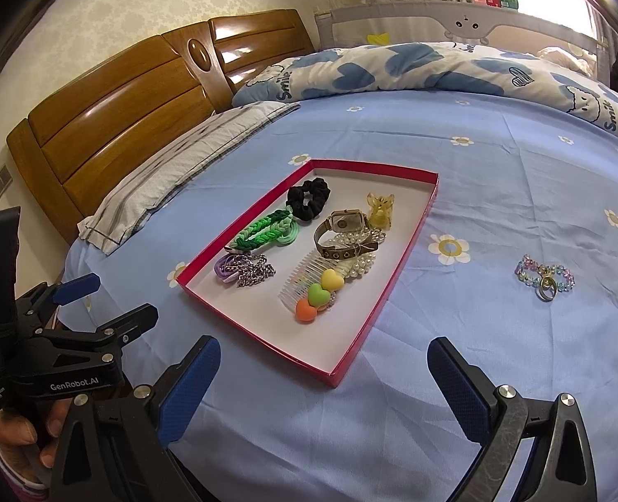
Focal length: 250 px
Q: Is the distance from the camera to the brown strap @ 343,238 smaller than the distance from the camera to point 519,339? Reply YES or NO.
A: NO
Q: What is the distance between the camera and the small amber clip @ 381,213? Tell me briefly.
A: About 10.8 inches from the camera.
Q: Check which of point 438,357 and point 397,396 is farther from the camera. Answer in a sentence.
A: Point 397,396 is further away.
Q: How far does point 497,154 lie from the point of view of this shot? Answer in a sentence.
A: The camera is 13.2 inches from point 497,154.
